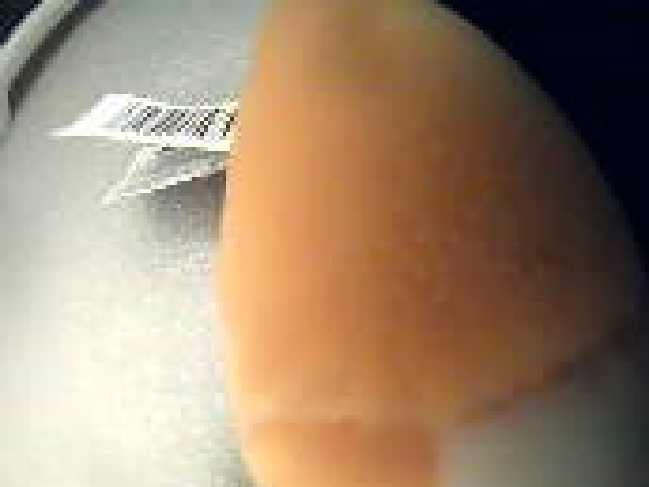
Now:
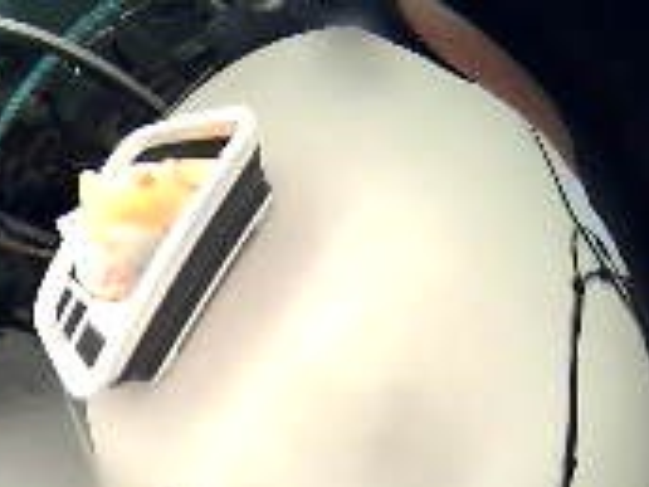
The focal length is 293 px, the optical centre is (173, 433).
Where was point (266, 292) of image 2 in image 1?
out of view
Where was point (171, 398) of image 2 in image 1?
out of view
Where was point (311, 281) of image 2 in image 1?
out of view
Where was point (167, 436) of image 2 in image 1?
out of view
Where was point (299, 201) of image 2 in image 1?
out of view
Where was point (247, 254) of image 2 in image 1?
out of view
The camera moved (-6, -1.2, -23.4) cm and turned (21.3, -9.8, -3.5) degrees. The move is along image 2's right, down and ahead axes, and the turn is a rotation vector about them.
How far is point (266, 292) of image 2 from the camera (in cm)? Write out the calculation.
Same point in image 1: out of view, so can't triangulate
Depth by eye: about 29.9 cm
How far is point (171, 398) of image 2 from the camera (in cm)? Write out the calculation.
Same point in image 1: out of view, so can't triangulate
Depth by eye: about 38.7 cm
